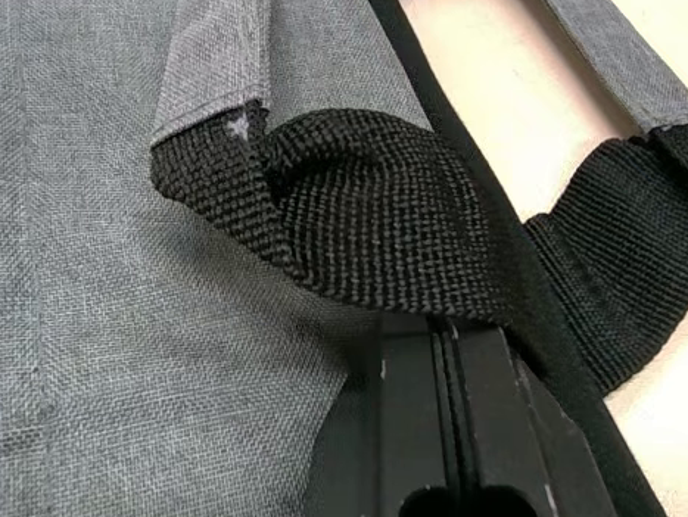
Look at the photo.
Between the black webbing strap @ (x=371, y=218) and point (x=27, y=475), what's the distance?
I'd say 57 millimetres.
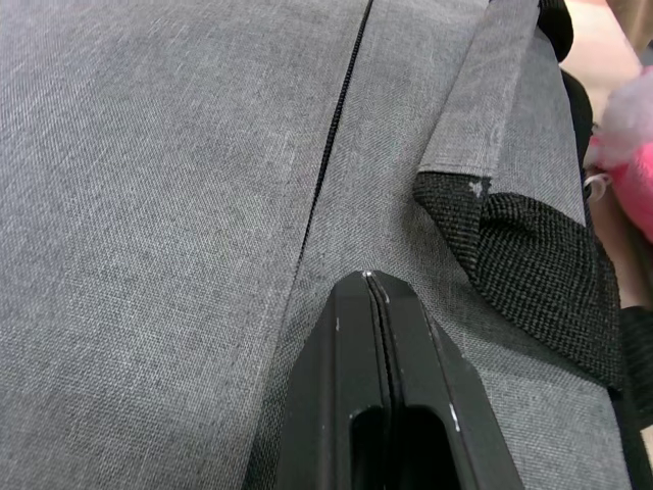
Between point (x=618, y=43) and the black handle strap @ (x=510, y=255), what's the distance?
I'd say 249 millimetres.
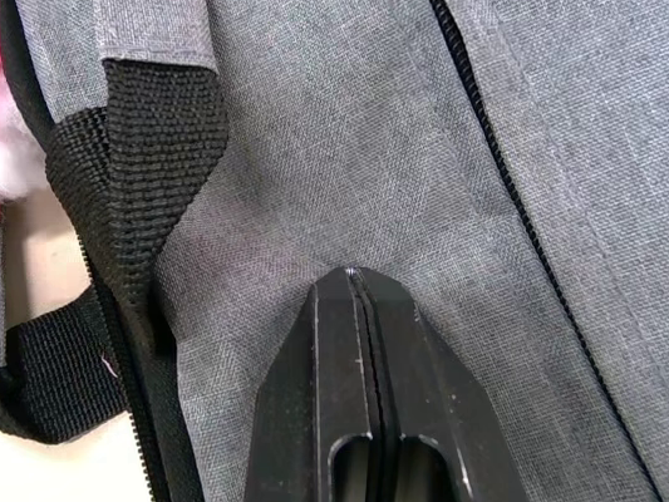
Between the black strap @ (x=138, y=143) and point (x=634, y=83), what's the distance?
I'd say 86 millimetres.
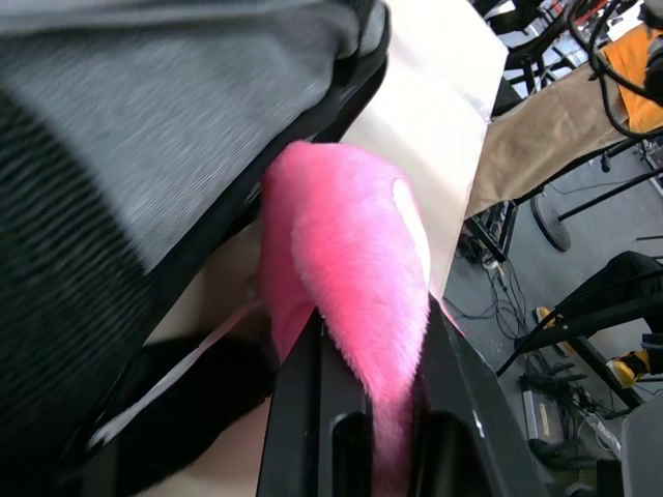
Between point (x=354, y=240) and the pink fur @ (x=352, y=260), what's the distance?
I'd say 4 millimetres.
